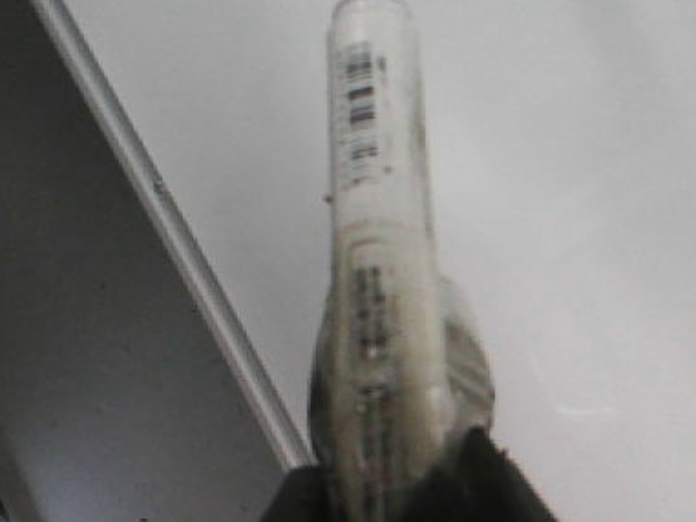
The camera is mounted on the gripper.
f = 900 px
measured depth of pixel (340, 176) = 13.3 centimetres
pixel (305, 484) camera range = 10.8 centimetres
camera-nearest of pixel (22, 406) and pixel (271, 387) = pixel (271, 387)
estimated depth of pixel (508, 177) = 28.5 centimetres
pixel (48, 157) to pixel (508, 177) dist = 90.8 centimetres
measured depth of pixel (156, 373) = 105.6 centimetres
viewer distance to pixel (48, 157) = 109.3 centimetres
